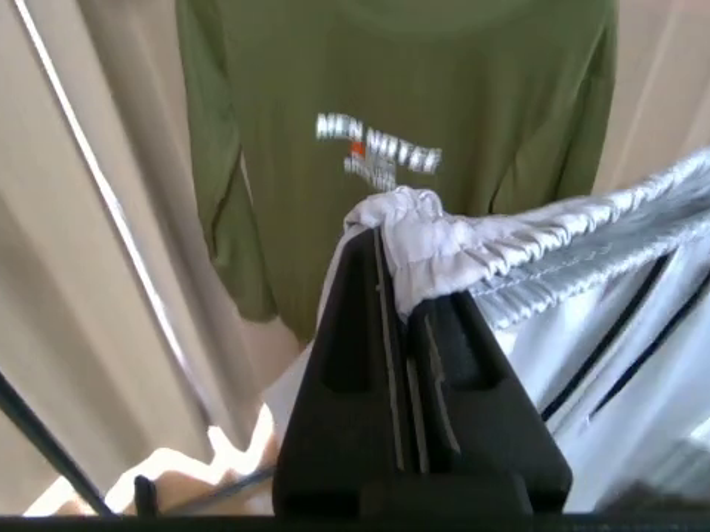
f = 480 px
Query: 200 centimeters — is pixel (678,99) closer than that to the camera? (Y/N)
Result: Y
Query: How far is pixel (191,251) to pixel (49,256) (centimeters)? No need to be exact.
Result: ~19 centimeters
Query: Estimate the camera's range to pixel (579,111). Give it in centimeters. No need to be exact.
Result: ~43 centimeters
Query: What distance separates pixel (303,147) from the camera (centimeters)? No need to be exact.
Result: ~57 centimeters
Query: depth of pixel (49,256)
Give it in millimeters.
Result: ~674 millimeters
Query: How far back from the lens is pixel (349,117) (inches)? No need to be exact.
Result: ~21 inches
